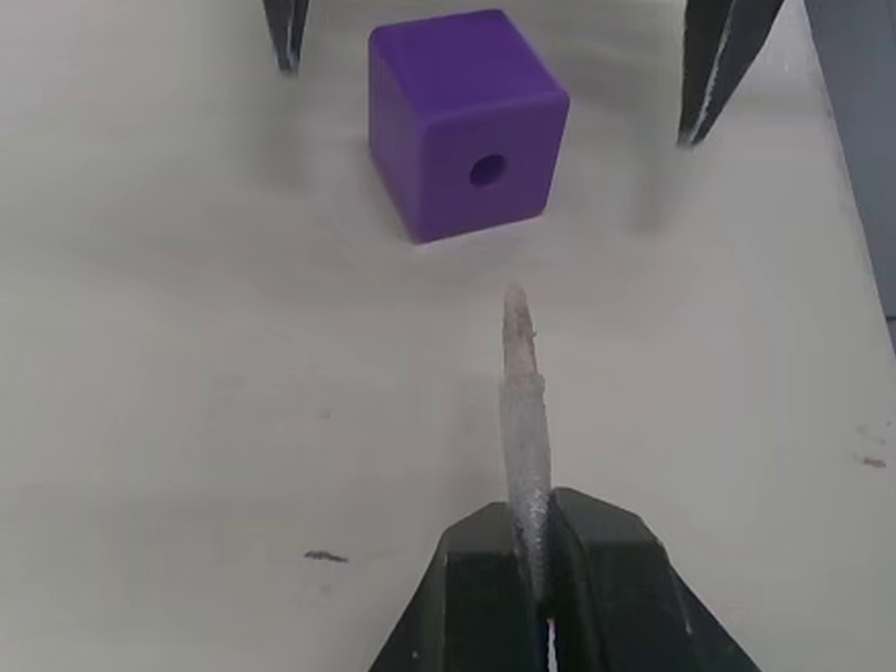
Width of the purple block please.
My estimate is 3.7cm.
